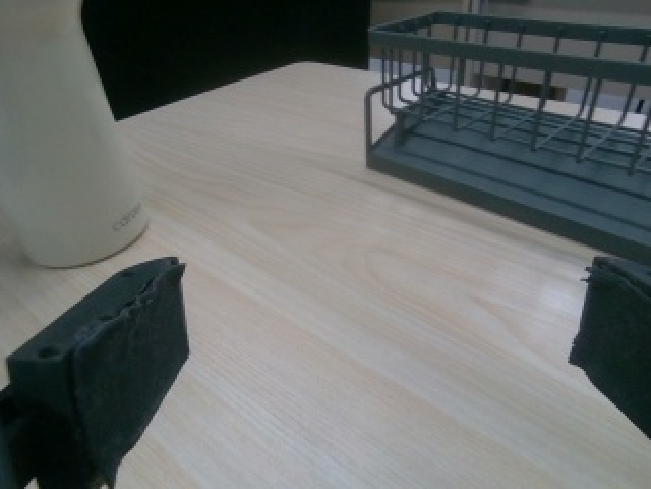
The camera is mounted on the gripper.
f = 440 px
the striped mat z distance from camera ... not in this picture
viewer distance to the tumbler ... 235 millimetres
